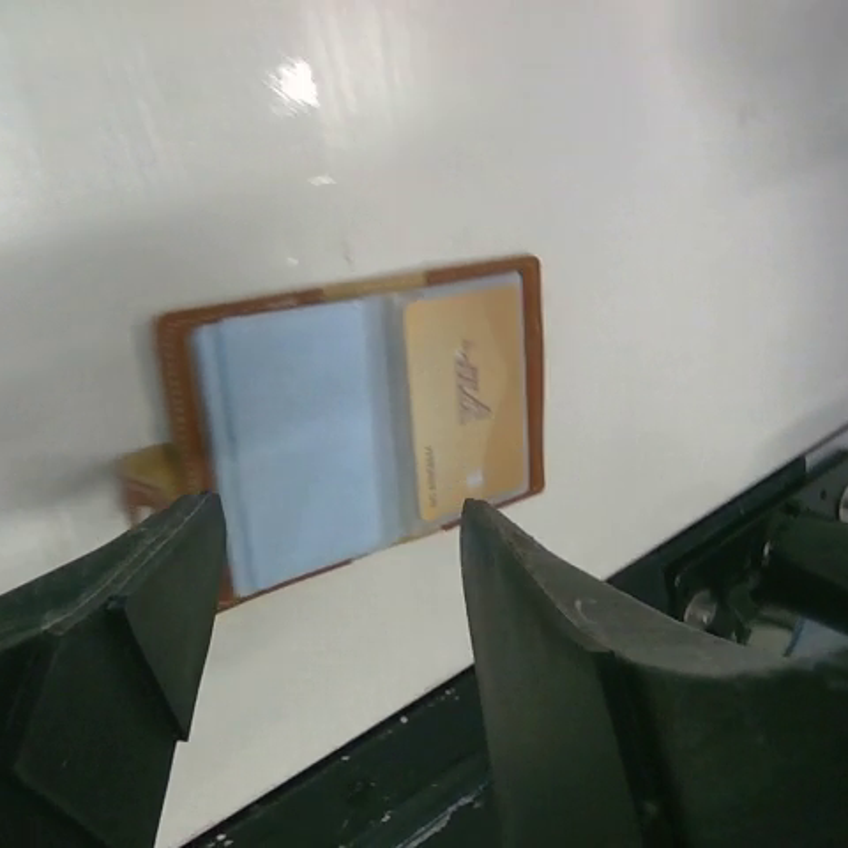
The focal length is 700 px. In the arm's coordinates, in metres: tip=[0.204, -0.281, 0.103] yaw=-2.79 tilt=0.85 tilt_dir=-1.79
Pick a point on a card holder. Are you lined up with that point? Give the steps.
Card holder: pixel (354, 426)
Going straight down, the gripper lands at: (202, 429)
Gap right in the picture ≈ 0.055 m
Gap up in the picture ≈ -0.004 m
Picture right, in the arm's axes = (cos(yaw), sin(yaw)) = (cos(-2.79), sin(-2.79)) = (-0.939, -0.344)
Picture up, in the arm's axes = (-sin(yaw), cos(yaw)) = (0.344, -0.939)
Move = gap right × picture right + gap up × picture up = 0.055 × (-0.939, -0.344) + (-0.004) × (0.344, -0.939) = (-0.053, -0.015) m
Goal = tip + move = (0.204, -0.281) + (-0.053, -0.015) = (0.151, -0.296) m
Distance to move = √((-0.053)² + (-0.015)²) = 0.055 m
Lined up (within 0.02 m)? 0.055 ≥ 0.02, so no
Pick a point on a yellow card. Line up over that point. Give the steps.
Yellow card: pixel (463, 407)
Going straight down, the gripper lands at: (202, 429)
Gap right in the picture ≈ 0.104 m
Gap up in the picture ≈ -0.001 m
Picture right, in the arm's axes = (cos(yaw), sin(yaw)) = (cos(-2.79), sin(-2.79)) = (-0.939, -0.344)
Picture up, in the arm's axes = (-sin(yaw), cos(yaw)) = (0.344, -0.939)
Move = gap right × picture right + gap up × picture up = 0.104 × (-0.939, -0.344) + (-0.001) × (0.344, -0.939) = (-0.098, -0.035) m
Goal = tip + move = (0.204, -0.281) + (-0.098, -0.035) = (0.106, -0.316) m
Distance to move = √((-0.098)² + (-0.035)²) = 0.104 m
Lined up already (within 0.02 m)? 0.104 ≥ 0.02, so no
